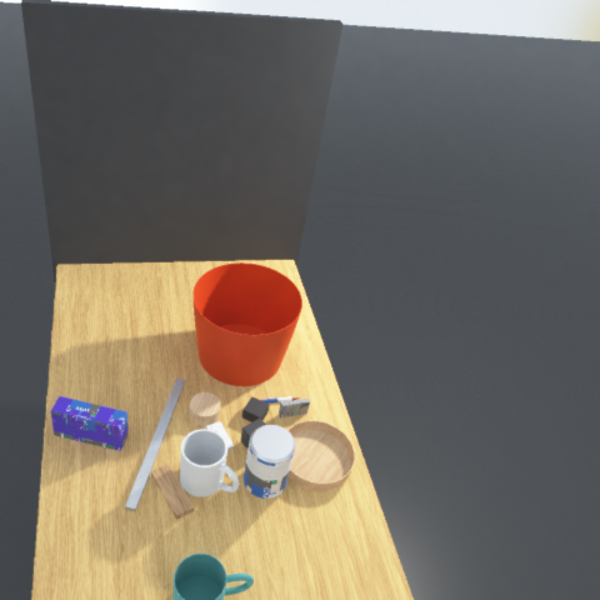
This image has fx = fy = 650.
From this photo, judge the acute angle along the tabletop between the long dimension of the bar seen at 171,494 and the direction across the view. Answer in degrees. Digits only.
55

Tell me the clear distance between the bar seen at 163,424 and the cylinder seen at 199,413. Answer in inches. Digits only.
1.0

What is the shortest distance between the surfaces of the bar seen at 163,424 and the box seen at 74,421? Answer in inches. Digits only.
1.8

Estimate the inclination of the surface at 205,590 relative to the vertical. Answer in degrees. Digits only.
90

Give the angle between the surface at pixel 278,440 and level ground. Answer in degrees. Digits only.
0

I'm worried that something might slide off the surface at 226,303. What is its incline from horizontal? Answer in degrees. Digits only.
83

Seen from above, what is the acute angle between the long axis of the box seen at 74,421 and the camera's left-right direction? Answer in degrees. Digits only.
9

